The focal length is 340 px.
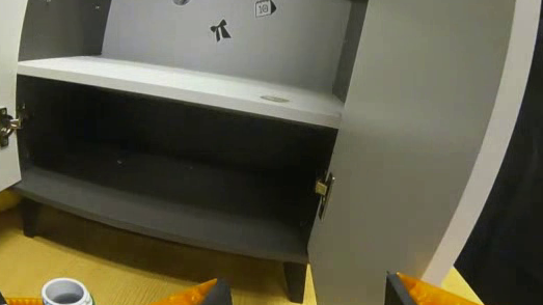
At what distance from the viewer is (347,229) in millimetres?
271

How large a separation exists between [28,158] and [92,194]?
5.29 inches

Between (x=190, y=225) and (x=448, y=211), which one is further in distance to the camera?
(x=190, y=225)

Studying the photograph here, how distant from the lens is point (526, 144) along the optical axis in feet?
2.429

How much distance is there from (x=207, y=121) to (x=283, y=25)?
243 mm

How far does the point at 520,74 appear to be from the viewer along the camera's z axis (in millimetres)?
97

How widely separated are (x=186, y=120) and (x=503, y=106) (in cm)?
56.2

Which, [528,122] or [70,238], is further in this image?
[528,122]

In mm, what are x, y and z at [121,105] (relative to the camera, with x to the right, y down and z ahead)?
(-294, -100, 596)

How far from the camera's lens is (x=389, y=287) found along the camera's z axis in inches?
5.19

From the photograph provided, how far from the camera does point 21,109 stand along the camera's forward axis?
0.376 m

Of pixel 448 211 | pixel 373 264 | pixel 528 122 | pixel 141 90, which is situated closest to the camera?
pixel 448 211

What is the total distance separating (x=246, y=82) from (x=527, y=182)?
826 mm

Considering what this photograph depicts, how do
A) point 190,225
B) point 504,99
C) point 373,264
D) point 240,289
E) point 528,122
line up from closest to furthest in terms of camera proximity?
1. point 504,99
2. point 373,264
3. point 190,225
4. point 240,289
5. point 528,122

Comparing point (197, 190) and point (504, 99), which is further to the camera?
point (197, 190)

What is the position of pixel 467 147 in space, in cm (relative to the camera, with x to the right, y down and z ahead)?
(8.0, -0.1, 11.9)

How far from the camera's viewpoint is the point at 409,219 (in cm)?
16.3

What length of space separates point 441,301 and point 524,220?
907mm

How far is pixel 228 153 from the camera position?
0.623 meters

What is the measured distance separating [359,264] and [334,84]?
41.3cm

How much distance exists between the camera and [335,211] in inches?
12.58

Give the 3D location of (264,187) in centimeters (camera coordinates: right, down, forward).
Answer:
(-1.3, 6.9, 57.6)

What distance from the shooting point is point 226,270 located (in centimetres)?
54.8
